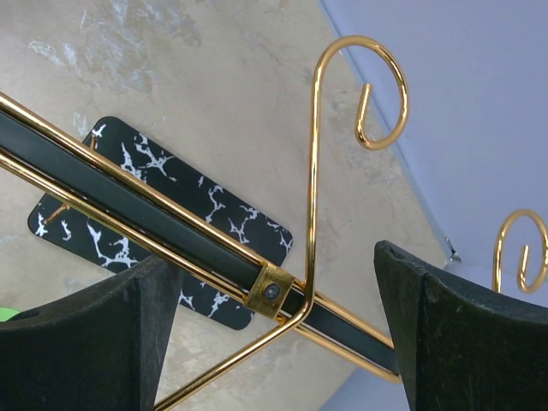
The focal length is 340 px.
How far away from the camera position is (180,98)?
1.278 feet

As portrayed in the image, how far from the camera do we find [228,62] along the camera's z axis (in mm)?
412

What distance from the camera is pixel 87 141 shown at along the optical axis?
33.9 cm

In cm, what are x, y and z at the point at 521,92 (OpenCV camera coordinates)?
(27.1, -13.2, 37.1)

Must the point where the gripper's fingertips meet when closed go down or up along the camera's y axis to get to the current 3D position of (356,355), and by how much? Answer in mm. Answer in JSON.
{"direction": "down", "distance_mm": 54}

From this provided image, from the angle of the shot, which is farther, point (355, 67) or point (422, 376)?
point (355, 67)

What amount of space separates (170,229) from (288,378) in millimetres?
418

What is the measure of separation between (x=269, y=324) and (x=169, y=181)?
228mm

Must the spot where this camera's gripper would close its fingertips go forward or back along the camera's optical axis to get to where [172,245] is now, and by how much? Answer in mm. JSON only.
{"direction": "back", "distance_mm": 26}

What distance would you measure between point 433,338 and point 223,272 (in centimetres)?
7.7

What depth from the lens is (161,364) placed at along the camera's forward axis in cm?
12.0

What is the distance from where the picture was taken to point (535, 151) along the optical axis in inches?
15.80

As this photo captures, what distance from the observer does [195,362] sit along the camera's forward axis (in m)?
0.411

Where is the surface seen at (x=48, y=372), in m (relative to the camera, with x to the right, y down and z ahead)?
(-0.044, 0.031, 0.063)

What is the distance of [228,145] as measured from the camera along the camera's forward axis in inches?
16.41

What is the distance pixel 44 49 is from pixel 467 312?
420 mm

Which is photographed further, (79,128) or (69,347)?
(79,128)

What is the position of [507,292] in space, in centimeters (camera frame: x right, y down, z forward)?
(36.6, 13.2, 53.4)

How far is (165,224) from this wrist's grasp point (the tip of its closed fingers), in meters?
0.050

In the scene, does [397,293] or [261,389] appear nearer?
[397,293]

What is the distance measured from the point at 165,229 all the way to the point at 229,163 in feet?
0.997

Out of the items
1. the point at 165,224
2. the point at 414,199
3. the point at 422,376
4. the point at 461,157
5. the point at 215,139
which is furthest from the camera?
the point at 414,199

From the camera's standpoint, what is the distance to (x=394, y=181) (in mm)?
538

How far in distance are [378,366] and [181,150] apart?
316mm

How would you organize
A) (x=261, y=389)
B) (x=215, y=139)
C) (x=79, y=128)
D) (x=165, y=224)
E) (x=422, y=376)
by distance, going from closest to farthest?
1. (x=422, y=376)
2. (x=165, y=224)
3. (x=79, y=128)
4. (x=215, y=139)
5. (x=261, y=389)

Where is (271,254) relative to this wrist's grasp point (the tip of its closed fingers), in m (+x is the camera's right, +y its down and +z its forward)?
(-0.009, 0.041, 0.278)

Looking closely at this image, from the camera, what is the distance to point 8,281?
0.327 m
